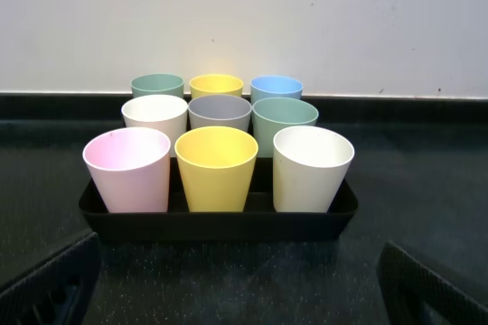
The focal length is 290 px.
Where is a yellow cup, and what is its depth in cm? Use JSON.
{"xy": [217, 149], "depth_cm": 29.4}
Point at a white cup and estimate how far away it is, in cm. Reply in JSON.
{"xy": [314, 153], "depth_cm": 29.5}
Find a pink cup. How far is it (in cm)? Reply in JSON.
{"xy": [126, 158], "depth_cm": 28.2}
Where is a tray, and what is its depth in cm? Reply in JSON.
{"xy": [263, 225], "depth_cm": 26.5}
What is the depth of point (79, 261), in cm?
8.5
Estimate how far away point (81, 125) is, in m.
0.477
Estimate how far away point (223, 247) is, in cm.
27.9
